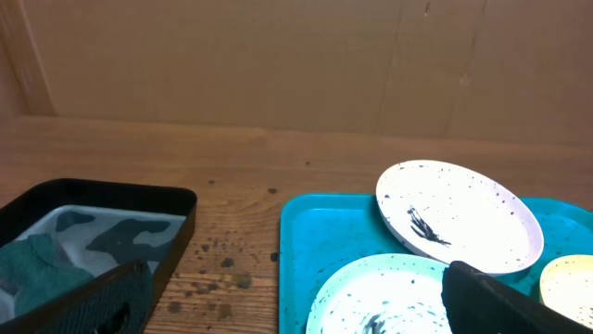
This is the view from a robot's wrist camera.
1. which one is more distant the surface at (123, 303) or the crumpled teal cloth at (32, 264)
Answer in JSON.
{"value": "crumpled teal cloth at (32, 264)"}
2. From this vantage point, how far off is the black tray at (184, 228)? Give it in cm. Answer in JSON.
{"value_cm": 30.8}
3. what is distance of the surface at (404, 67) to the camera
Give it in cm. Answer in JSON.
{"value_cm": 54.3}
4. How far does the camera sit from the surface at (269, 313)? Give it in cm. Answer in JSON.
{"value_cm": 26.2}
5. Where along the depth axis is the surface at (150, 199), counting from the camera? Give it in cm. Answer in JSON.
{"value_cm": 34.6}
